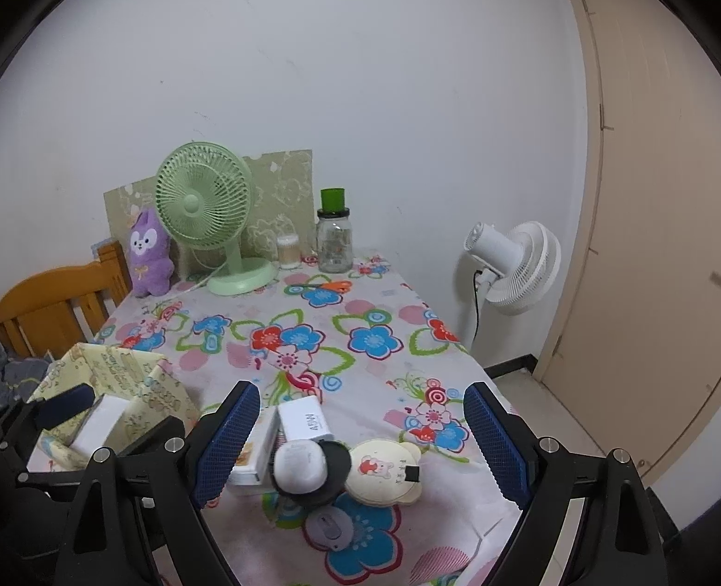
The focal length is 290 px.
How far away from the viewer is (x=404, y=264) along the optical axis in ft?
2.773

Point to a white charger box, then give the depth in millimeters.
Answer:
[305, 421], 261 millimeters

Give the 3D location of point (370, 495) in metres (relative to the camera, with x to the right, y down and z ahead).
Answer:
(0.009, 0.175, 0.203)

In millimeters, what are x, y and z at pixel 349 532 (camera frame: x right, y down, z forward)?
(-9, 193, 171)

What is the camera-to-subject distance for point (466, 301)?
3.203 ft

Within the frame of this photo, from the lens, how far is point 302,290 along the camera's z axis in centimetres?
57.4

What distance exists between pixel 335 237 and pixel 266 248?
22.2 centimetres

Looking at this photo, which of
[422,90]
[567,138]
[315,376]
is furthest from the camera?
[567,138]

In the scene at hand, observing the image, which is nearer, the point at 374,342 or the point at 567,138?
the point at 374,342

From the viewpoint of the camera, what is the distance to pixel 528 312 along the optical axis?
1092 mm

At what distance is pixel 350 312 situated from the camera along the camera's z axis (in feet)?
1.613

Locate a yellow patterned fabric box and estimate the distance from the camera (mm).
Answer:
[122,361], 243 mm

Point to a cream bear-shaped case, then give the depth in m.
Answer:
[387,470], 0.226 m

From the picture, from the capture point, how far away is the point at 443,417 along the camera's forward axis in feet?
0.949

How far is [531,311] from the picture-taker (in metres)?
1.091

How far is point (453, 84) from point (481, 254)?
0.501 metres

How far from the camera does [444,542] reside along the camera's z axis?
16.1 cm

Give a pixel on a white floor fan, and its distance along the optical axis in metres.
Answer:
(512, 264), 0.696 metres

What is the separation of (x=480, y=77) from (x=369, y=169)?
476 millimetres

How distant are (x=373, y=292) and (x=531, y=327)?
974 mm

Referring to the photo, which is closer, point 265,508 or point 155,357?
point 265,508

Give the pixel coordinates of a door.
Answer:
(642, 222)

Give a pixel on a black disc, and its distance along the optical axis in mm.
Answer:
[337,471], 211 mm
